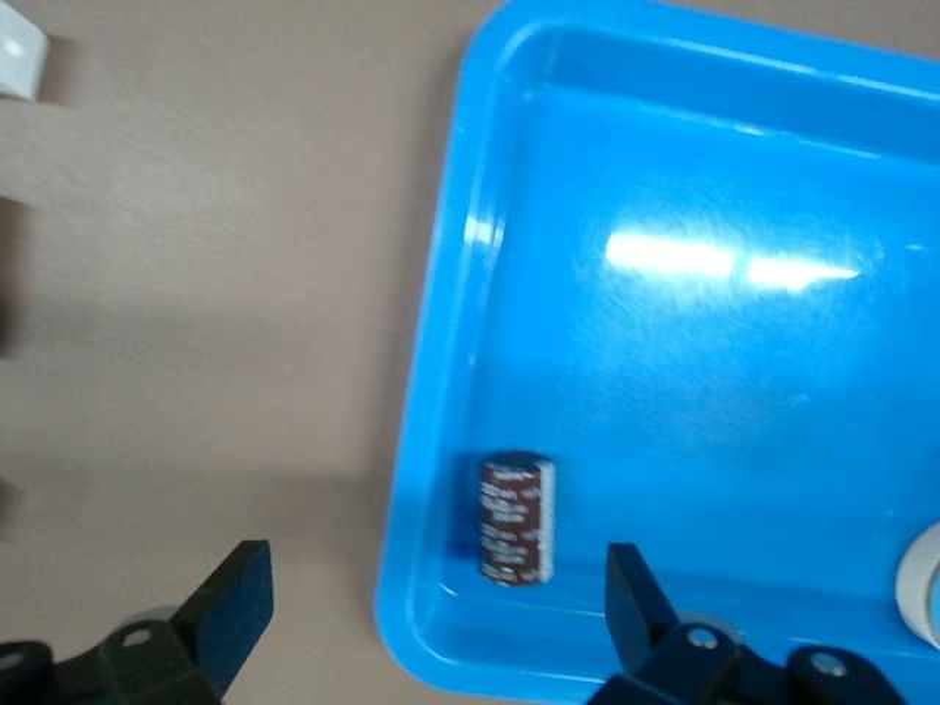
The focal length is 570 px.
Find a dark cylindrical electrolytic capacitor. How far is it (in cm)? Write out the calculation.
Pixel: (517, 478)
Opposite edges: (481, 518), (552, 518)
Size in the image = 552 − 481 = 71 px
True size ≈ 2.7 cm
Depth = focal length × true size / size in the image = 570 × 2.7 / 71 = 21.7 cm
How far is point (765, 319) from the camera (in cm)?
23.9
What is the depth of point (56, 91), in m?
0.214
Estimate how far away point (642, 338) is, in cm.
23.6
